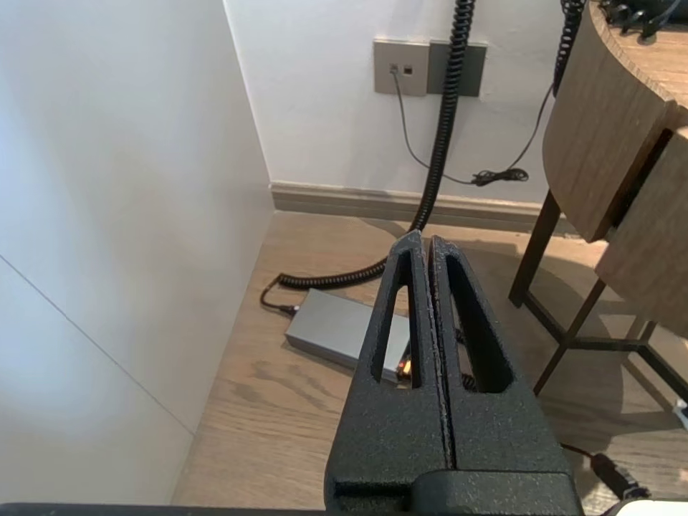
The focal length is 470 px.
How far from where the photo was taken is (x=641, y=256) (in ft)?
1.184

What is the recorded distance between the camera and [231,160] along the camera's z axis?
793 millimetres

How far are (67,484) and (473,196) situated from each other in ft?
2.537

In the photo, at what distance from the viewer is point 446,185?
2.975 ft

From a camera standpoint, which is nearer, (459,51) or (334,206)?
(459,51)

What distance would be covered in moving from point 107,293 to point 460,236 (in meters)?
0.673

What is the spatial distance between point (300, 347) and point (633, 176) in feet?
1.969

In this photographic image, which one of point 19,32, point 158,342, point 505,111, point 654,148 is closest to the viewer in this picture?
point 654,148

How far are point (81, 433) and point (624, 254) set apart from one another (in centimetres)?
55.2

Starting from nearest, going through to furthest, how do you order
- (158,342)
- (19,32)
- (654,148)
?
1. (654,148)
2. (19,32)
3. (158,342)

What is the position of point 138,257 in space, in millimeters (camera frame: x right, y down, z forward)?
(-239, 0, 569)

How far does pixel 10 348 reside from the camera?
0.408 m

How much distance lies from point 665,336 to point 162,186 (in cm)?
85.2

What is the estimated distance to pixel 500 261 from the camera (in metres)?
0.913

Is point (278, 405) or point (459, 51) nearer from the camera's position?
point (459, 51)

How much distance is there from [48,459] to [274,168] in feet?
2.095

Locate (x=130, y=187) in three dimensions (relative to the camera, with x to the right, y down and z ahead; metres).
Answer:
(-0.236, -0.078, 0.542)

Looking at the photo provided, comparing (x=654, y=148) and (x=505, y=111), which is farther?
(x=505, y=111)

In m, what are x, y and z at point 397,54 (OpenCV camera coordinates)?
(0.083, -0.310, 0.707)

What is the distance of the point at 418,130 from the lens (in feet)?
2.689

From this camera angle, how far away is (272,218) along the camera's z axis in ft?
3.363

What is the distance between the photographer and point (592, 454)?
679 mm

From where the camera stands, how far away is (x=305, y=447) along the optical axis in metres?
0.721
